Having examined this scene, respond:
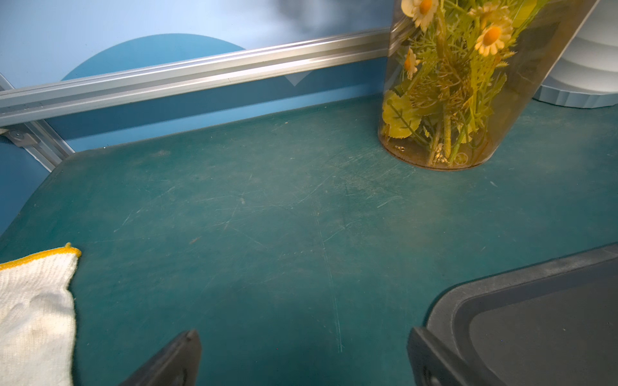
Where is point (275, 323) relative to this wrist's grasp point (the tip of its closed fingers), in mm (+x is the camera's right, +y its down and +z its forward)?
(-22, 29, 63)

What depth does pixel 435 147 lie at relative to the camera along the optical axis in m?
0.235

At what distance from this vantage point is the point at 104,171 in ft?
0.980

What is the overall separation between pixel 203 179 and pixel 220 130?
0.360ft

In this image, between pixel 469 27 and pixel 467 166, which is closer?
pixel 469 27

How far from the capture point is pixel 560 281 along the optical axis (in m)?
0.161

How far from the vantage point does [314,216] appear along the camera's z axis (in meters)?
0.218

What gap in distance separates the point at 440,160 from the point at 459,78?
0.078m

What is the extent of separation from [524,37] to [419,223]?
15.0cm

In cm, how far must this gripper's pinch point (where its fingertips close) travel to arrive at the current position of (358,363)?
7.1

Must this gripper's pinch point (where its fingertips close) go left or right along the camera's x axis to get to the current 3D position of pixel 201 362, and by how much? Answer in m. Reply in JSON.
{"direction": "left", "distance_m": 0.070}

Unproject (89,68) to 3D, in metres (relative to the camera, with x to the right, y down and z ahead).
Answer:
(-0.303, -0.182, 0.305)

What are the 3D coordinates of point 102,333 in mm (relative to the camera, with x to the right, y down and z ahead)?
(-154, 89, 163)

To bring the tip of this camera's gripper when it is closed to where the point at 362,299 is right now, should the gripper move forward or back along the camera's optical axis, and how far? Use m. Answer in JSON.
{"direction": "forward", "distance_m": 0.069}

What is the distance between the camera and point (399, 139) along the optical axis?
0.840 feet

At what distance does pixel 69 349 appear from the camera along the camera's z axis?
15.6 cm

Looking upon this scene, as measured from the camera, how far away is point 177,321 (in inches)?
6.46

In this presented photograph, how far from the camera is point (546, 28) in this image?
0.511ft

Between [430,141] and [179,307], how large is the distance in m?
0.281

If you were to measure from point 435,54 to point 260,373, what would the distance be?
272 millimetres

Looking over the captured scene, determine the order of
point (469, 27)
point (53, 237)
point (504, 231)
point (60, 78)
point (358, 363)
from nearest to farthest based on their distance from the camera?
1. point (358, 363)
2. point (469, 27)
3. point (504, 231)
4. point (53, 237)
5. point (60, 78)

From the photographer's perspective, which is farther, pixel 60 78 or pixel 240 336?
pixel 60 78

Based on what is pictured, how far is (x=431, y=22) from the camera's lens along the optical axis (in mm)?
179

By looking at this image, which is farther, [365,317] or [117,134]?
[117,134]

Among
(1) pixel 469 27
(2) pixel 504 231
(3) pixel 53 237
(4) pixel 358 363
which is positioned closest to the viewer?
(4) pixel 358 363

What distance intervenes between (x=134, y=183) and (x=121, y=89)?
12.6 cm

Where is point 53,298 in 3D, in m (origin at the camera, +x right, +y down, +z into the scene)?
(-0.209, 0.071, 0.179)
